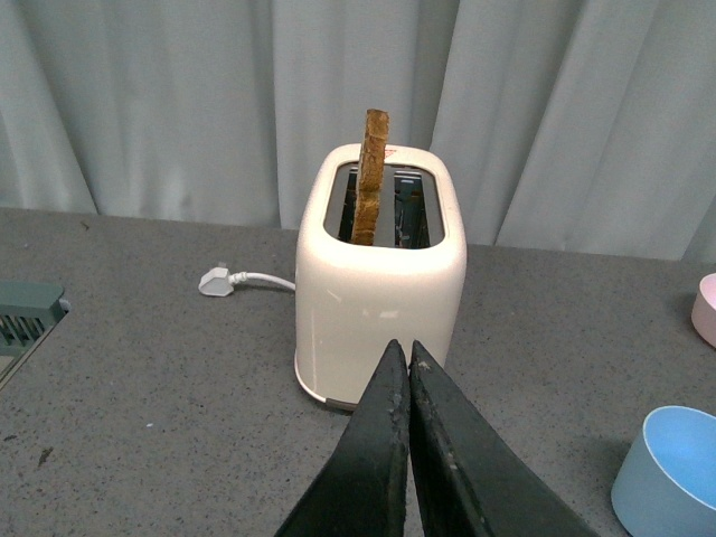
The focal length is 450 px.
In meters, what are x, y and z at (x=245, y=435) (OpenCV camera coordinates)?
(-0.093, 0.133, 0.369)

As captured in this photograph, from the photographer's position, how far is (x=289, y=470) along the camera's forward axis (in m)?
0.346

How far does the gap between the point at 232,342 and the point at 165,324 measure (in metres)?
0.080

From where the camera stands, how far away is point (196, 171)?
1.990 ft

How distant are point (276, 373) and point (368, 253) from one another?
7.15 inches

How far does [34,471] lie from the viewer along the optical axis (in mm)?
336

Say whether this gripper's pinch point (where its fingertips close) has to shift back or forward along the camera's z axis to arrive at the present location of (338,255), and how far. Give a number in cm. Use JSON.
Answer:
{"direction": "forward", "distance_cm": 20.3}

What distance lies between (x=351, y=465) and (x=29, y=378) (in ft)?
1.510

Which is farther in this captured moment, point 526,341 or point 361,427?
point 526,341

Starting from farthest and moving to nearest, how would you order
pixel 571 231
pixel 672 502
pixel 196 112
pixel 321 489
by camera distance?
pixel 571 231
pixel 196 112
pixel 672 502
pixel 321 489

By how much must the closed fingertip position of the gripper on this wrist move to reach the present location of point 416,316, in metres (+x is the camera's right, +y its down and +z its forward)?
(0.032, 0.011, 0.218)

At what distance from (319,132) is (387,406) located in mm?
524

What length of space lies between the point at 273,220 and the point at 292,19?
0.263 m

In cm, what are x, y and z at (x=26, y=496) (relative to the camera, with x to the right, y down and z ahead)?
(-24.0, 16.0, 32.1)

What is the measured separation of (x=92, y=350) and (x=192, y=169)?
0.279 m

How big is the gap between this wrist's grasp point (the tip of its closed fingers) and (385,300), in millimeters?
210

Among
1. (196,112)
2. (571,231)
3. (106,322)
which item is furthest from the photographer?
(571,231)

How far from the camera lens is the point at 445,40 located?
506 millimetres

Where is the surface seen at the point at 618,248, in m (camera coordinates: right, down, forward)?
(0.364, -0.036, 0.619)

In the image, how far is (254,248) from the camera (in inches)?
23.38

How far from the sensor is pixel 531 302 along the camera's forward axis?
1.750 ft

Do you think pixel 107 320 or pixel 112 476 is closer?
pixel 112 476

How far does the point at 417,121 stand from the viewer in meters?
0.557

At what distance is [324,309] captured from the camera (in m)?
0.325

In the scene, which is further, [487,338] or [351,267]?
[487,338]

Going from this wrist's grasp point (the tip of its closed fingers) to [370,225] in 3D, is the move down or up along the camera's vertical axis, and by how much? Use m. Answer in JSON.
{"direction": "up", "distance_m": 0.053}

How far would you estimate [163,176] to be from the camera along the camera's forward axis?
2.044 ft
